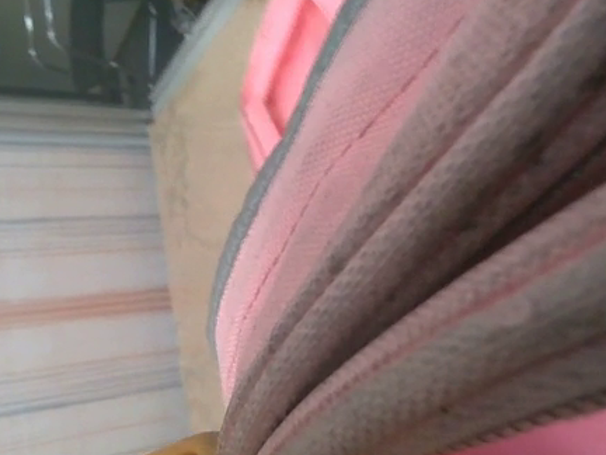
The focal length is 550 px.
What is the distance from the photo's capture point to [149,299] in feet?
2.380

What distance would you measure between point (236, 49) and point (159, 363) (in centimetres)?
41.6

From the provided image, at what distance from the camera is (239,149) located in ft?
1.706

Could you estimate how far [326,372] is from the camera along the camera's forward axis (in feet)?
0.202

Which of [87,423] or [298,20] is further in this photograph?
[87,423]

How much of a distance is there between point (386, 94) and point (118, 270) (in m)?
0.695

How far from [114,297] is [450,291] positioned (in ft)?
2.311

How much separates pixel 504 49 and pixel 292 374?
0.130ft

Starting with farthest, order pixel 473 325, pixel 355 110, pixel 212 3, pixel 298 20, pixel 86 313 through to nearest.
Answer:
pixel 86 313
pixel 212 3
pixel 298 20
pixel 355 110
pixel 473 325

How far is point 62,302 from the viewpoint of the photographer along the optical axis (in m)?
0.666

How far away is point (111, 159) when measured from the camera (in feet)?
2.439

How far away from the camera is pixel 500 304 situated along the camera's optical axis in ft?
0.158

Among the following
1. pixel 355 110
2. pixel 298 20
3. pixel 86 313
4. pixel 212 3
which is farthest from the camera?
pixel 86 313

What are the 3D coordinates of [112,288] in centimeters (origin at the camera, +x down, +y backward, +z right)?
(8.0, -70.3, -25.0)

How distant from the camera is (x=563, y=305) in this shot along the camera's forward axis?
4.5cm

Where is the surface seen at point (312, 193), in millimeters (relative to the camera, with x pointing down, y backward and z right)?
(-5, -76, 1)

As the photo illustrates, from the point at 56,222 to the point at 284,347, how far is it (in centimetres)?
69.6

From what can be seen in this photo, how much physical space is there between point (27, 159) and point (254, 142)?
453mm

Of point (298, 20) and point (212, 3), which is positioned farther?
point (212, 3)

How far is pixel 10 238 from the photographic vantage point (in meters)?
0.650

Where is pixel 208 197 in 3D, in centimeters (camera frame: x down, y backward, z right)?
(-3.2, -58.4, -10.1)

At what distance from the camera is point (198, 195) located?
0.605 metres
